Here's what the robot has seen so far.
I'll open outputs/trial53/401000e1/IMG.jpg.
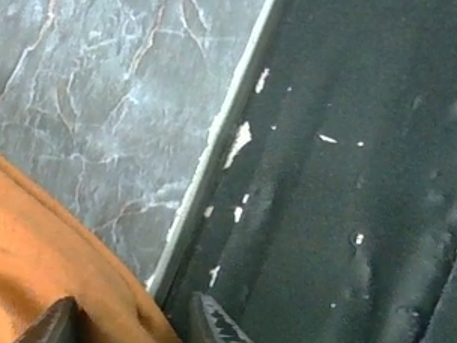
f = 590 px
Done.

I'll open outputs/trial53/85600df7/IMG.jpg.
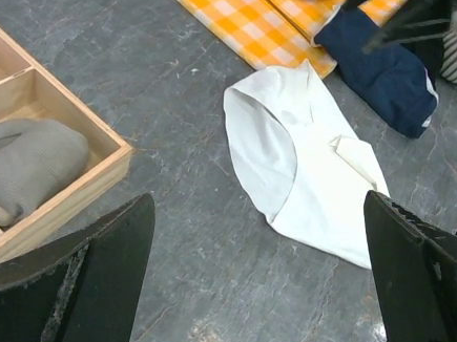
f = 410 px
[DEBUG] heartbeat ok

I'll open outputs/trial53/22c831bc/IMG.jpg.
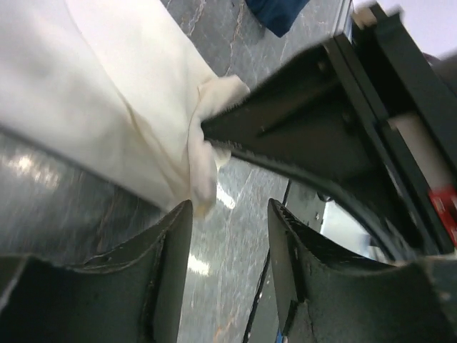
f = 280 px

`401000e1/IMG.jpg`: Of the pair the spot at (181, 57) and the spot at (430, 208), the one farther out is the spot at (181, 57).
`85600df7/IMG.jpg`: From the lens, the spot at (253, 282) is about thirty-eight centimetres away.
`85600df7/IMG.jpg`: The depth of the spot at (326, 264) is forty-one centimetres.
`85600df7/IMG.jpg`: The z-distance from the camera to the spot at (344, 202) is forty-five centimetres.
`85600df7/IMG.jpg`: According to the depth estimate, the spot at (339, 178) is forty-seven centimetres from the camera.
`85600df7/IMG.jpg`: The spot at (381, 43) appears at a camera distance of thirty-seven centimetres.
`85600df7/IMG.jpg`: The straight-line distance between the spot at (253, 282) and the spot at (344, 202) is fifteen centimetres.
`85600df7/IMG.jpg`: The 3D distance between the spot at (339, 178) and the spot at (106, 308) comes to thirty-nine centimetres.
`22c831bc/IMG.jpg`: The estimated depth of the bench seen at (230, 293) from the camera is twenty centimetres.
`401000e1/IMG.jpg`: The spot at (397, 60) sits fifteen centimetres from the camera.
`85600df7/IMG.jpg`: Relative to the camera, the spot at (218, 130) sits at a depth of forty-five centimetres.
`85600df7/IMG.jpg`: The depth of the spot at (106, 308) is eleven centimetres.
